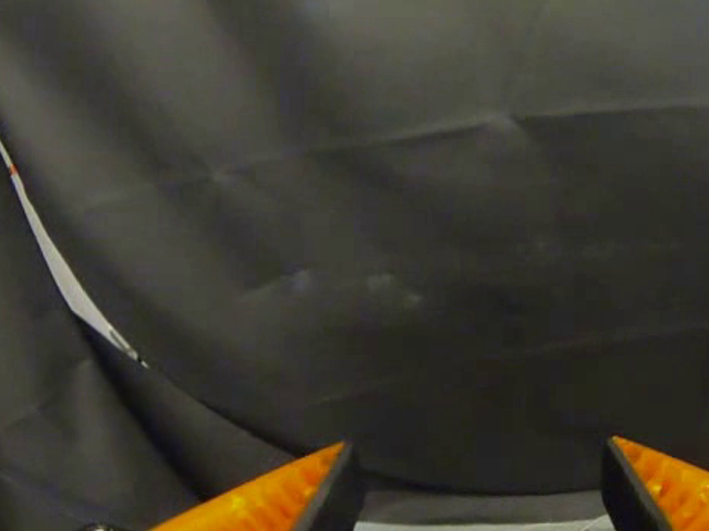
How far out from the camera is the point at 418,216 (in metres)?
0.56

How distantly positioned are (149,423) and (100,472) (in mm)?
124

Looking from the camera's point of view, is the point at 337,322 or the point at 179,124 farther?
the point at 337,322

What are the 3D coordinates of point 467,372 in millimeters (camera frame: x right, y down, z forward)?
(157, 178, 694)

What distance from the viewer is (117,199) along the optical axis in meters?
0.53

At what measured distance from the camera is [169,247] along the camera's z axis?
1.867ft

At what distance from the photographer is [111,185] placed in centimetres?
51.5

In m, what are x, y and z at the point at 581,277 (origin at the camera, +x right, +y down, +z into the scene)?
(0.281, 0.019, 0.581)

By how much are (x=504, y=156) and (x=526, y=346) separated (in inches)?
12.47

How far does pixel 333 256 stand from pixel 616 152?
350 millimetres

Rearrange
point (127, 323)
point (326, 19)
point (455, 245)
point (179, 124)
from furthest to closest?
1. point (127, 323)
2. point (455, 245)
3. point (179, 124)
4. point (326, 19)

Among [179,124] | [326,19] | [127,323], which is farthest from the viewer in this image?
[127,323]

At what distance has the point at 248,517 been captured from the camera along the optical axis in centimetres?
10.7

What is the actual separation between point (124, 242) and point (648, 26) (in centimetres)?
63.7

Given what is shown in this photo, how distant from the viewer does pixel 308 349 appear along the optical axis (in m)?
0.68

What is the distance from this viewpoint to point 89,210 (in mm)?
527

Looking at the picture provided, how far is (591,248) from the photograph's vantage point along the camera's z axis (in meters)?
0.55

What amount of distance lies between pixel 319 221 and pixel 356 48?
0.22m

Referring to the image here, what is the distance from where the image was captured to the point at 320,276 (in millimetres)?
606

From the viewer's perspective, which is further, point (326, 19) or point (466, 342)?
point (466, 342)

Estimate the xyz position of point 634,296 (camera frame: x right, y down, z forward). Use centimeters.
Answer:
(36.2, 5.0, 58.2)

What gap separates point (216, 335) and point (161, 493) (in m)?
0.32

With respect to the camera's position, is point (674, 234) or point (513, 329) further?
point (513, 329)
